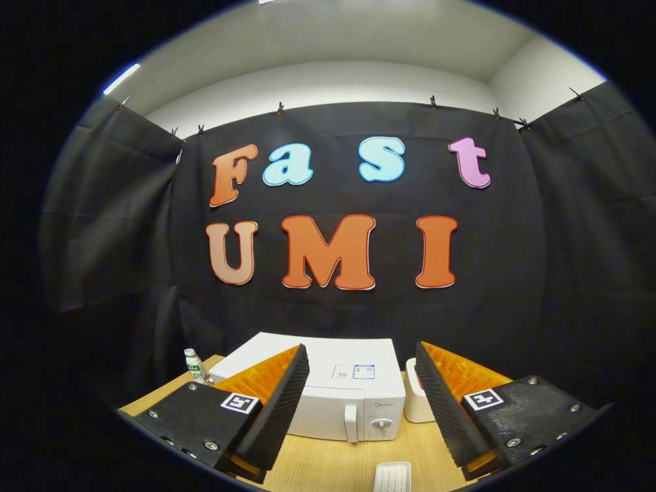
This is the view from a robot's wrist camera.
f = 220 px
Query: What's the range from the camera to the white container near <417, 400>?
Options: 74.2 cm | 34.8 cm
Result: 34.8 cm
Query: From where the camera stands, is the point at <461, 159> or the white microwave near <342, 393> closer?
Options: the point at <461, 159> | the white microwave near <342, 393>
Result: the white microwave near <342, 393>
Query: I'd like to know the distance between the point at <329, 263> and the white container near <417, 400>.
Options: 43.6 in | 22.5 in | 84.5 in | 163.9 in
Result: 22.5 in
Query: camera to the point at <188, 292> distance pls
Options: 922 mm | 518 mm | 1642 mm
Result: 922 mm
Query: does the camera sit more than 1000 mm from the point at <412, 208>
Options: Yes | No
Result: No
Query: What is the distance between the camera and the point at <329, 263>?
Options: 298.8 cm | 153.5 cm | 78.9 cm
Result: 78.9 cm
